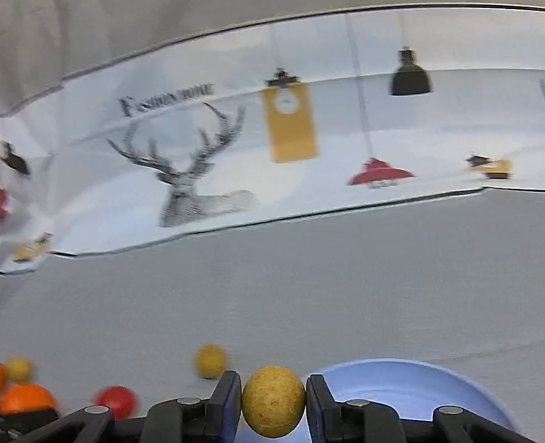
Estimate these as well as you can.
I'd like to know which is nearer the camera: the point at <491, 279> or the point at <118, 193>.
The point at <491, 279>.
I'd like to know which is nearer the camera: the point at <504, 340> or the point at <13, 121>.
The point at <504, 340>.
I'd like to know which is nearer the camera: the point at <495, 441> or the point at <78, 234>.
The point at <495, 441>.
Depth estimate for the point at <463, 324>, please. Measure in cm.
About 31.9 cm.
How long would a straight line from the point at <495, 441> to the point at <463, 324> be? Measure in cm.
About 27.5 cm.
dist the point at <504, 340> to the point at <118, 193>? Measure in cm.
About 52.7 cm.
